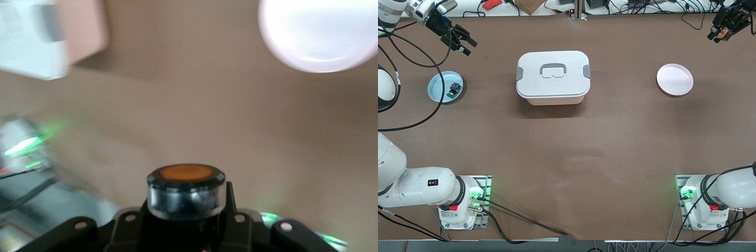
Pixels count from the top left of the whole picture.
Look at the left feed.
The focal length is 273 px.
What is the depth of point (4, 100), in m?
0.951
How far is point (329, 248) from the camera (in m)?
0.097
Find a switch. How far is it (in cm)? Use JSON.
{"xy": [186, 188], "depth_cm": 11.0}
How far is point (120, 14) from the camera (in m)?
0.587
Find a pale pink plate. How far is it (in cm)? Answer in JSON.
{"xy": [331, 6], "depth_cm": 40.8}
